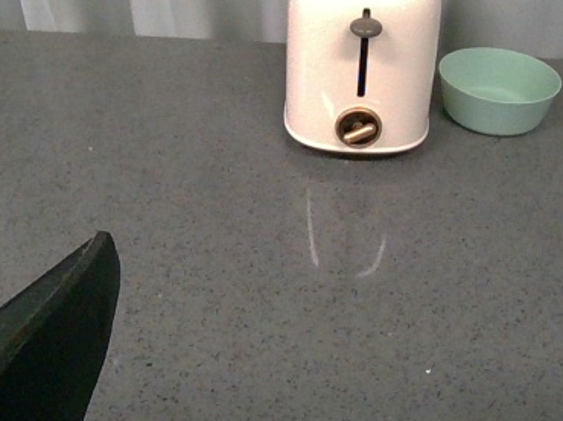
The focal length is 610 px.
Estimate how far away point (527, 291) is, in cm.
42.2
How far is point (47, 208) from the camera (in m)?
0.49
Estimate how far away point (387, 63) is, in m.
0.49
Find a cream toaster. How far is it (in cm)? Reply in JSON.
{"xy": [364, 23], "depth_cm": 46.1}
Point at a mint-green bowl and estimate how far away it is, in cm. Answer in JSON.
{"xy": [495, 79], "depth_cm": 66.9}
